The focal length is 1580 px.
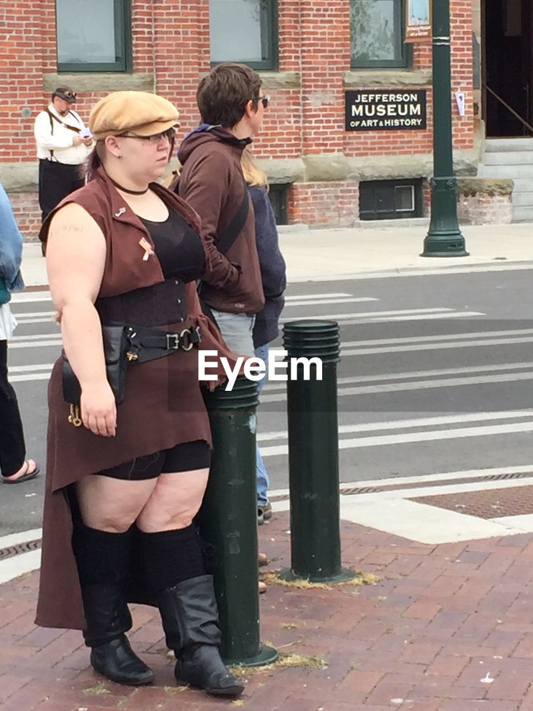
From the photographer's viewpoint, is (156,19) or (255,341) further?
(156,19)

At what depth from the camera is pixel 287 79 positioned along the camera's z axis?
23.2 metres

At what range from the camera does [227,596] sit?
207 inches

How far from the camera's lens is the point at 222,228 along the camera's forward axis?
612 centimetres

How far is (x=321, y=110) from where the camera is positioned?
2335 centimetres

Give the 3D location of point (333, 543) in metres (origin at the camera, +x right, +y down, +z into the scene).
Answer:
(0.26, 0.73, 6.14)

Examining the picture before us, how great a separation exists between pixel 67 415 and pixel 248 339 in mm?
1638

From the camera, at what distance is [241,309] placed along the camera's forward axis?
20.6 ft

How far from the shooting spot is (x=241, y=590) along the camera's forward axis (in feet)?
17.2

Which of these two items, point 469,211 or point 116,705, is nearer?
point 116,705

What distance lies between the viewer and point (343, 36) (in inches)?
927

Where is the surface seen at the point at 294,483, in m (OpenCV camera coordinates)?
(0.11, 0.50, 6.17)

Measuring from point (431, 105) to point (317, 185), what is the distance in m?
2.64

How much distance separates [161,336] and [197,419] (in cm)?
30

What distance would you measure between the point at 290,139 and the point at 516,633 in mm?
18228

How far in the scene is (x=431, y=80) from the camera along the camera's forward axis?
23314 mm

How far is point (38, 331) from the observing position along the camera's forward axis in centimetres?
1401

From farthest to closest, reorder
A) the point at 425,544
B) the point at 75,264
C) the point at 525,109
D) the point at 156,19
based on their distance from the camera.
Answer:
the point at 525,109 → the point at 156,19 → the point at 425,544 → the point at 75,264

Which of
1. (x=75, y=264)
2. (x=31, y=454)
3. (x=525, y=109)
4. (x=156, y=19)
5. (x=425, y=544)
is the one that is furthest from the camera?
(x=525, y=109)

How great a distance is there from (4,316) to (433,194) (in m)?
12.3

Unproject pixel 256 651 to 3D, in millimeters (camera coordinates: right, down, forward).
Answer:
(-34, 986, 5260)

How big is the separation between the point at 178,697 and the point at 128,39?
18068mm

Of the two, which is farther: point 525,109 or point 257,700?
point 525,109
